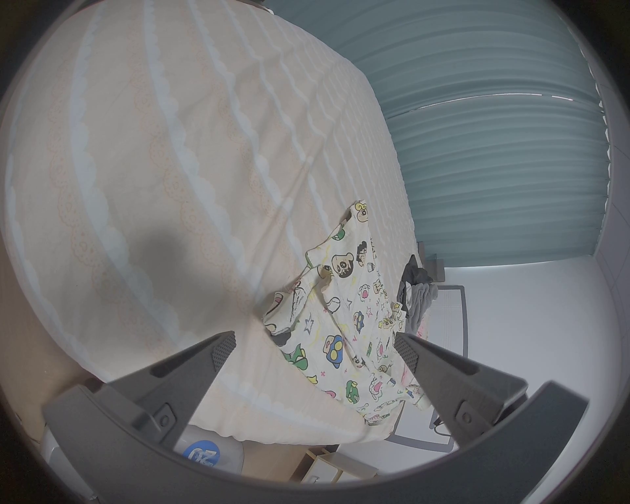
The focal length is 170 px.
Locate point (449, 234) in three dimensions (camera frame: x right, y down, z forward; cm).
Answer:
(137.1, -18.3, 144.9)

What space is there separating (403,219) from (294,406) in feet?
3.07

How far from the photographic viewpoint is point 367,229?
34.9cm

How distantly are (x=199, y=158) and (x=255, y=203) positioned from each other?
0.07 meters

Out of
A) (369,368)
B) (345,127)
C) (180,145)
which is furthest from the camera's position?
(345,127)

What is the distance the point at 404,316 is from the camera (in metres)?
0.58

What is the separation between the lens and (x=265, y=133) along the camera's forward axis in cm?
17.2

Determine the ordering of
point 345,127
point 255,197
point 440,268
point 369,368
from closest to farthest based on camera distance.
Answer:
point 255,197 < point 369,368 < point 345,127 < point 440,268

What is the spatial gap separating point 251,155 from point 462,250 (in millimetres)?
2102

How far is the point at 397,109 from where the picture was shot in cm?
97.7

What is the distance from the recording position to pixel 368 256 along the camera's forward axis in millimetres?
385

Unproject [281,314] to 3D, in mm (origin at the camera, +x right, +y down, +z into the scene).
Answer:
(-30, 57, 148)

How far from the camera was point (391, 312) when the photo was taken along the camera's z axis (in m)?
0.50

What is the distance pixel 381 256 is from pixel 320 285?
1.042 feet

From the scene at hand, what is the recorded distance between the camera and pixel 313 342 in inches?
7.66

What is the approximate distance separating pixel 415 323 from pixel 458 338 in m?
0.94

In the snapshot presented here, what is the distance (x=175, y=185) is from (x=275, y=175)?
0.11 m

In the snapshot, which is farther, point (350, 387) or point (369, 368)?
point (369, 368)

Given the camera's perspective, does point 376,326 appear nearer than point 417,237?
Yes

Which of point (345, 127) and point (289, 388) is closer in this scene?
point (289, 388)

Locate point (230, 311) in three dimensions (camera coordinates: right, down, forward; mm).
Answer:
(-72, 51, 132)

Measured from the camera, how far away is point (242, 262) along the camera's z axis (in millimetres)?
146

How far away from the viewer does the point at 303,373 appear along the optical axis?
0.611 ft
